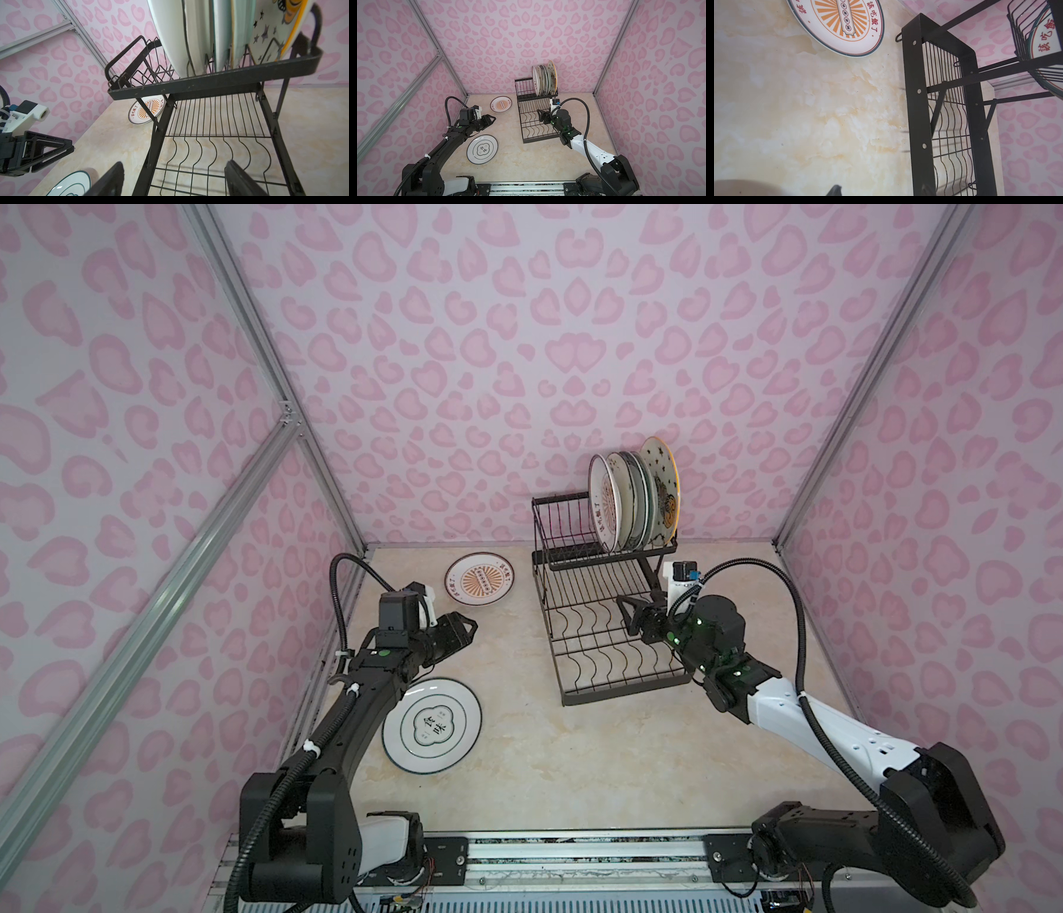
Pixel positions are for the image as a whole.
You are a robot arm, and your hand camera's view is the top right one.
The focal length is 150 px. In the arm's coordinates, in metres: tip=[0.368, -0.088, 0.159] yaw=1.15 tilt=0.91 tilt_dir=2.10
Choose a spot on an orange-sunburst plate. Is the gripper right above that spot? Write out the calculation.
Orange-sunburst plate: at (834, 14)
Where the gripper would land: (813, 168)
Gap right in the picture ≈ 0.009 m
Gap up in the picture ≈ 0.241 m
Picture right, in the arm's axes = (cos(yaw), sin(yaw)) = (cos(1.15), sin(1.15)) = (0.408, 0.913)
Picture up, in the arm's axes = (-sin(yaw), cos(yaw)) = (-0.913, 0.408)
Move = gap right × picture right + gap up × picture up = 0.009 × (0.408, 0.913) + 0.241 × (-0.913, 0.408) = (-0.216, 0.107) m
Target = tip + move = (0.368, -0.088) + (-0.216, 0.107) = (0.152, 0.019) m
Length of the move = √((-0.216)² + 0.107²) = 0.241 m
Lined up (within 0.02 m)? 0.241 ≥ 0.02, so no
